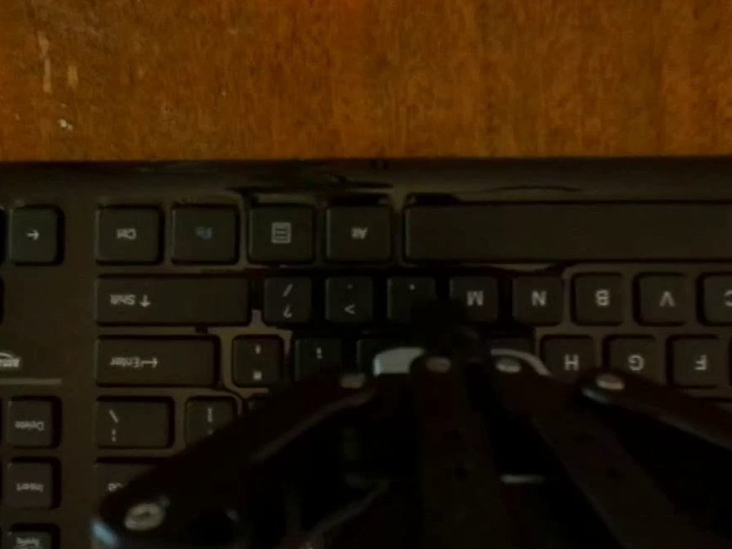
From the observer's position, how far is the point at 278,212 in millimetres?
187

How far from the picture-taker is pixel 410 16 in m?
0.201

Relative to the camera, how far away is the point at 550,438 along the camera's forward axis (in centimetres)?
9.8

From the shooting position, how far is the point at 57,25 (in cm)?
19.6

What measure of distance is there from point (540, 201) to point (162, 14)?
135 mm

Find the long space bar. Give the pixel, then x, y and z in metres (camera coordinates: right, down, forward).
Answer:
(594, 231), at (0.068, -0.013, 0.190)

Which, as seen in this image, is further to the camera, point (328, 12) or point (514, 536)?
point (328, 12)

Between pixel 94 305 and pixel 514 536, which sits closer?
pixel 514 536

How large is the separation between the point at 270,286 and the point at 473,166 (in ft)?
0.239

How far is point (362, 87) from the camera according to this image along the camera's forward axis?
0.661 feet

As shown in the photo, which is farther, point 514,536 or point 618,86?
point 618,86

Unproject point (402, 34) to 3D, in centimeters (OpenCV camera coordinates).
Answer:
(1.2, -7.8, 20.1)

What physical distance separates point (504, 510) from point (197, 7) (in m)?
0.182

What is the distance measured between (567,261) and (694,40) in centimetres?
8.5

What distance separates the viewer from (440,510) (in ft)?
0.261

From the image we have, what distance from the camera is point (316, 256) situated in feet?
0.621

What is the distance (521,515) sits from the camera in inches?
3.50

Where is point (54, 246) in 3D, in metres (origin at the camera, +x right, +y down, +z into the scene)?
(-0.096, -0.009, 0.182)
